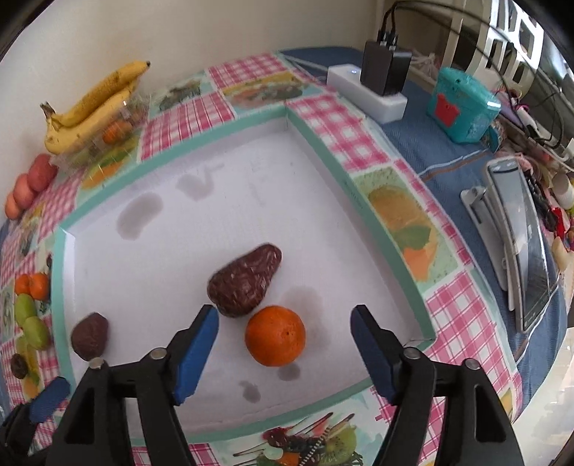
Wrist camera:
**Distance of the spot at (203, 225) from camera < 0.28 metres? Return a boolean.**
true

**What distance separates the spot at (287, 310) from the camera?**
0.125 metres

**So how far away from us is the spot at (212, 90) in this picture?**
0.296 metres

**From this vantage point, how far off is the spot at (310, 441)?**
0.104 metres

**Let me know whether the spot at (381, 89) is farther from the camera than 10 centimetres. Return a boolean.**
true

